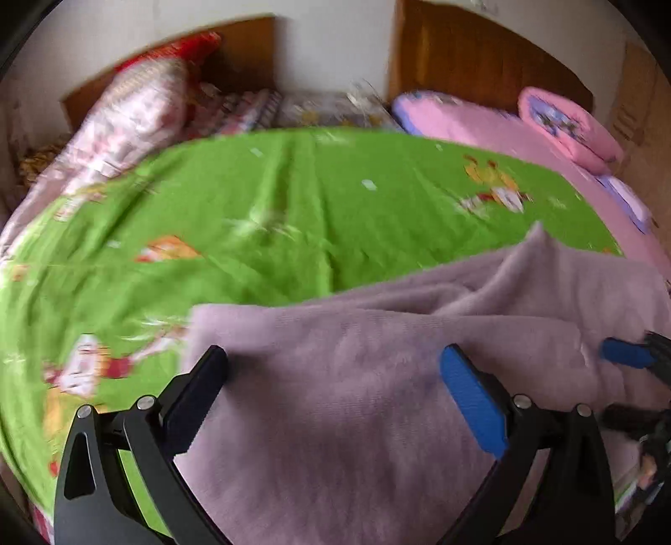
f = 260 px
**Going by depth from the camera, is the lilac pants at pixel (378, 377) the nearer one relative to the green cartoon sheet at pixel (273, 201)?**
yes

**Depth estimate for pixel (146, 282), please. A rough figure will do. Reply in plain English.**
Close to 17 cm.

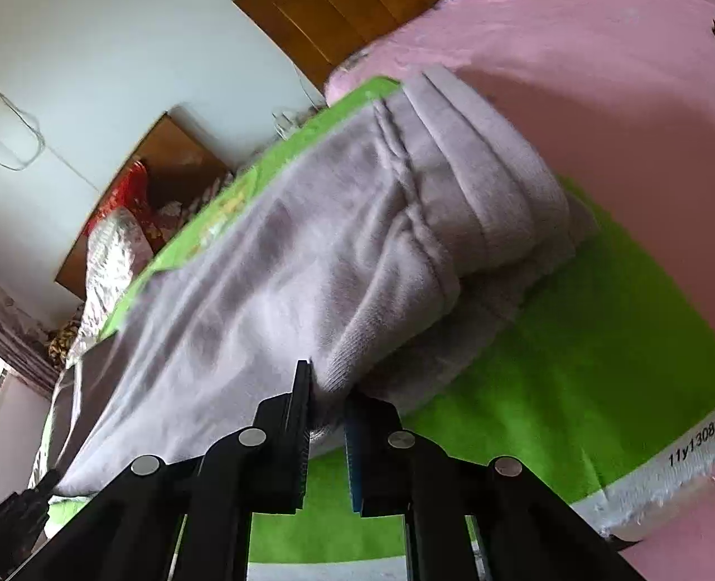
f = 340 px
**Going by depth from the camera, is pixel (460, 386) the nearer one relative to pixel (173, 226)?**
yes

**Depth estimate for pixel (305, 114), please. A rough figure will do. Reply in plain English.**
Close to 138 cm.

